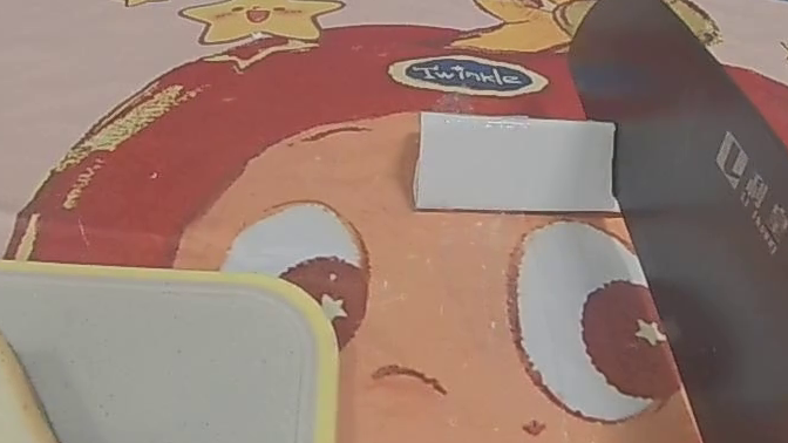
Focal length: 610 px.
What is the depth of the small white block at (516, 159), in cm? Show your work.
Actual size ~ 2.7 cm
Endpoints: (515, 211), (518, 117)
Apparent size = sqrt((518 - 515)**2 + (211 - 117)**2) = 94 px
Depth = focal length * actual size / apparent size = 610 * 2.7 / 94 = 17.5 cm
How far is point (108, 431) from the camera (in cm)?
11.3
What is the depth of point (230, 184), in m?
0.186
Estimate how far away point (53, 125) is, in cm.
21.4
